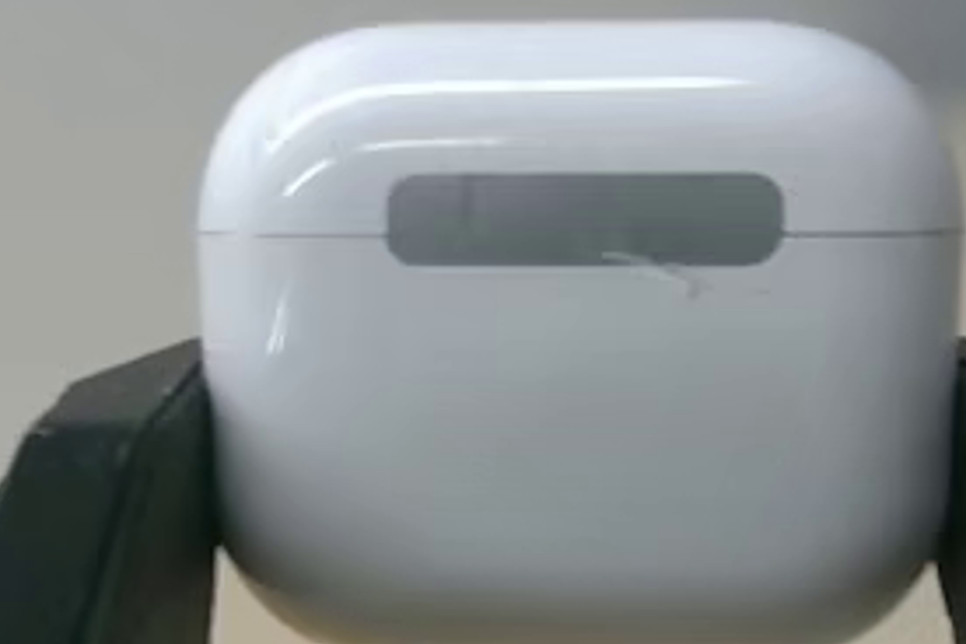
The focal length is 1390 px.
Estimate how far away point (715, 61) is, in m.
0.086
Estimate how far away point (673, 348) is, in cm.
8.4
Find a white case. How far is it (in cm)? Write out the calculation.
Pixel: (579, 306)
Opposite edges: (204, 341), (953, 341)
Size in pixels = 953 - 204 = 749 px
Physical size ~ 4.7 cm
Distance = focal length * physical size / size in pixels = 1390 * 4.7 / 749 = 8.7 cm
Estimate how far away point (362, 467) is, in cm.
8.5
